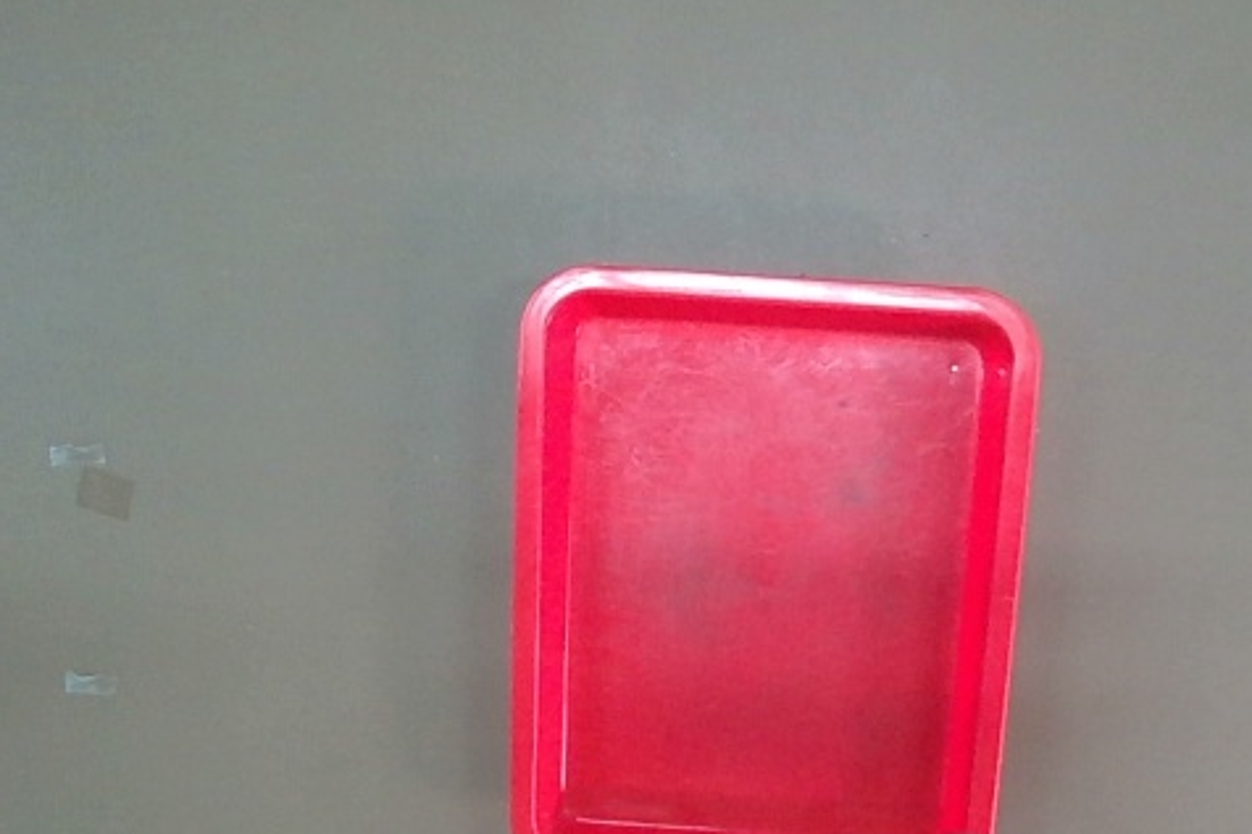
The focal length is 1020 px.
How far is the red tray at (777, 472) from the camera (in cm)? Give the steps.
True size ~ 26.5 cm
Edges: (515, 571), (1014, 601)
Size in the image = sqrt((1014 - 515)**2 + (601 - 571)**2) = 500 px
Distance from the camera = focal length * true size / size in the image = 1020 * 26.5 / 500 = 54.1 cm
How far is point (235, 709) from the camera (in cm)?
58.4
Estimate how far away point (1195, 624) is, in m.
0.567
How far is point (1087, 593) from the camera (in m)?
0.566
